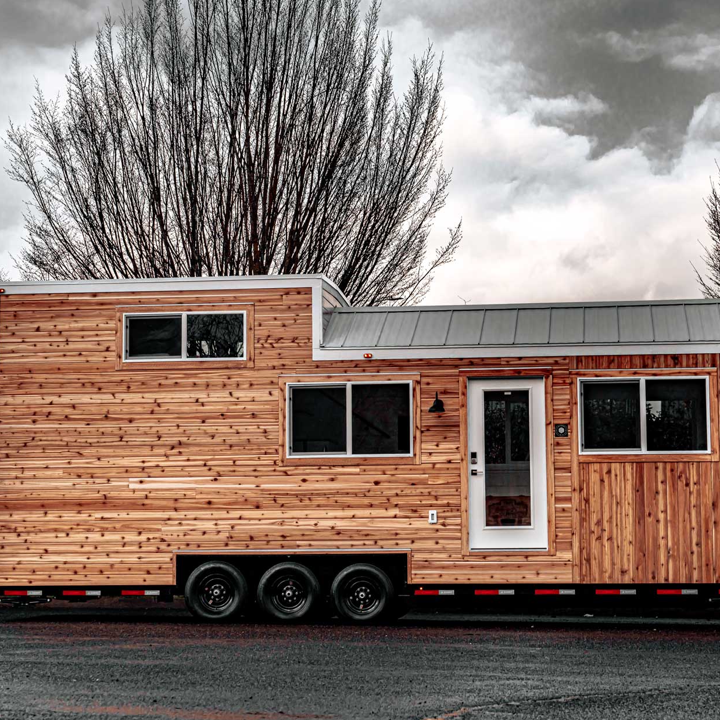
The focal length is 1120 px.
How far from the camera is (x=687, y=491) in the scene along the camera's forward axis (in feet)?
40.6

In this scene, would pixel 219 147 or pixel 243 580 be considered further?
pixel 219 147

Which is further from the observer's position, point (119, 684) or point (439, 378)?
point (439, 378)

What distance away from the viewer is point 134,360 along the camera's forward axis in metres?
13.4

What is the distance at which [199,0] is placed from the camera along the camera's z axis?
21.4m

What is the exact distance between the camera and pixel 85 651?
10.4m

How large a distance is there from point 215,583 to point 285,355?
2.80 metres

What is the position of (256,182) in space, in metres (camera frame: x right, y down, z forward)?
(-1.87, -3.22, 20.50)

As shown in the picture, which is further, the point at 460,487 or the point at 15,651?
the point at 460,487

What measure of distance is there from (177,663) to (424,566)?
390 cm

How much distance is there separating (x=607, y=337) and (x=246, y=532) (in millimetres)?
4725

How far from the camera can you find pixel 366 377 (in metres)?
13.1

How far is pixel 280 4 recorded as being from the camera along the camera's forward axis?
69.1 ft

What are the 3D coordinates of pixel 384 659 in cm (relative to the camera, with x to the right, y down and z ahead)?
(21, 259, 968)

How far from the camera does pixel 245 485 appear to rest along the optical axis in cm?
1314

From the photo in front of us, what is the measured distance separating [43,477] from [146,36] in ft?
36.4

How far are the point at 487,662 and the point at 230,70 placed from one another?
14255 mm

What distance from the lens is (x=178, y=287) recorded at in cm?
1342

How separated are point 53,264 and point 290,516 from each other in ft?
36.1

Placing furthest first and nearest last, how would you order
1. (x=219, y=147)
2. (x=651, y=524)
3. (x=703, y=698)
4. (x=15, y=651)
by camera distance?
(x=219, y=147) → (x=651, y=524) → (x=15, y=651) → (x=703, y=698)

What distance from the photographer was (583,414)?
12.7 meters

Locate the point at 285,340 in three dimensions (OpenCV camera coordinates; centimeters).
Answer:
(-87, -23, 1325)

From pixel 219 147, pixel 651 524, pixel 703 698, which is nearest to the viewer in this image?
pixel 703 698
